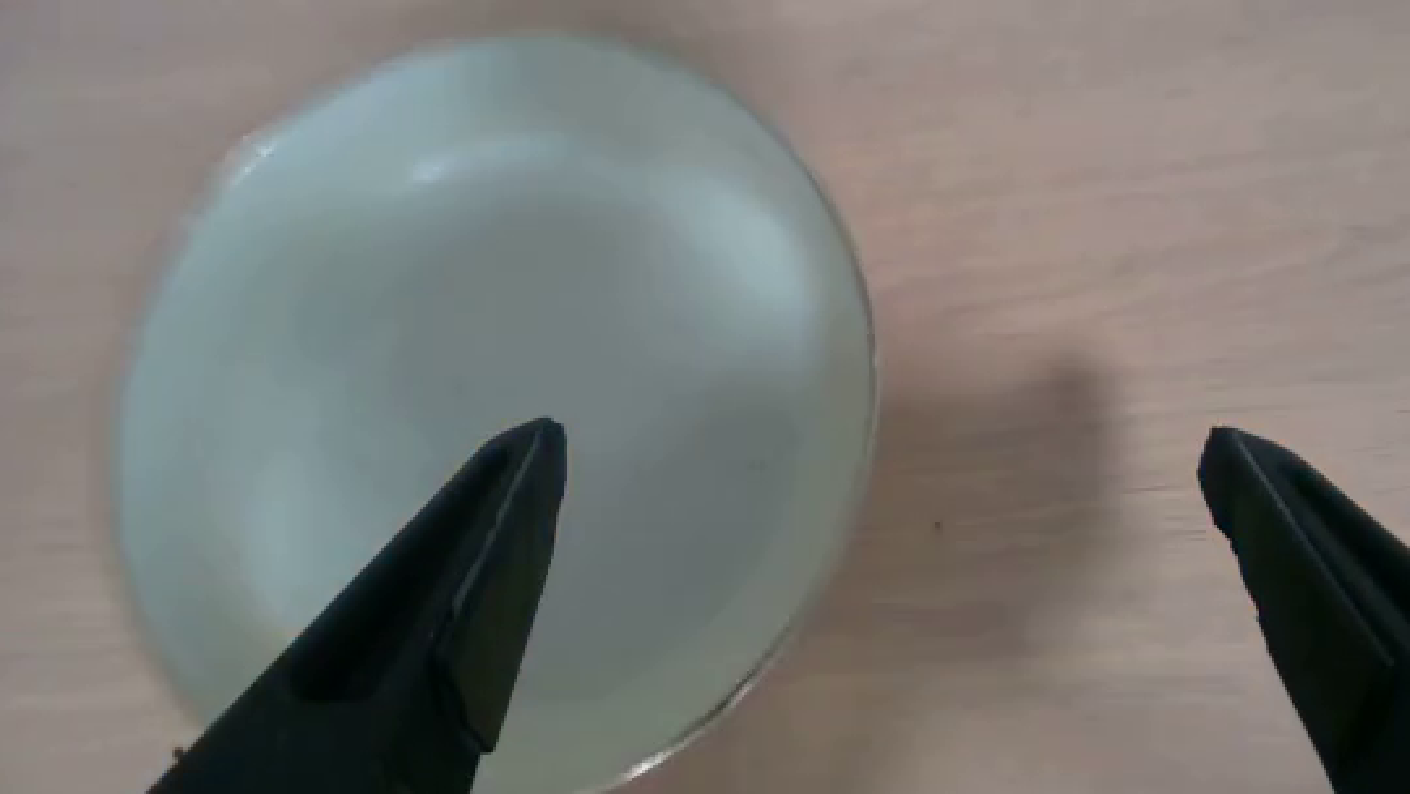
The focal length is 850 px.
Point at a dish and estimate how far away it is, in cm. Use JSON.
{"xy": [492, 390], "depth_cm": 17.4}
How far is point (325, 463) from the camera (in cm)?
17.4
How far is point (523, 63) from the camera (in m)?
0.18
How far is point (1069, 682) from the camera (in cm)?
14.7
